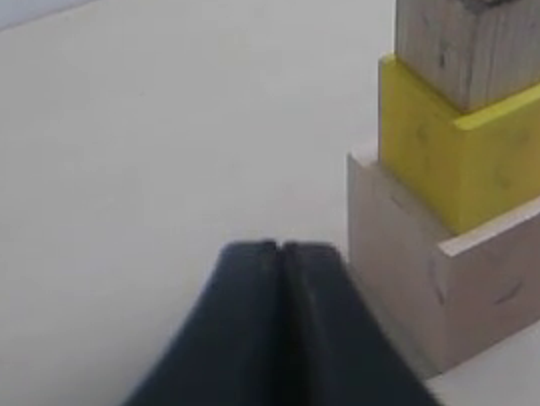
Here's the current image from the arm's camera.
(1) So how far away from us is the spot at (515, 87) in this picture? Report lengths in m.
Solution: 0.37 m
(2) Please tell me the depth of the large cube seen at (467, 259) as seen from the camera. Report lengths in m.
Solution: 0.40 m
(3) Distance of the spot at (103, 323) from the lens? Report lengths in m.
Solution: 0.47 m
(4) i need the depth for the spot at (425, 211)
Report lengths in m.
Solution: 0.41 m
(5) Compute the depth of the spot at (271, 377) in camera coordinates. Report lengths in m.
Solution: 0.09 m
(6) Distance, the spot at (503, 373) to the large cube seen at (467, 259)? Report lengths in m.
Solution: 0.07 m
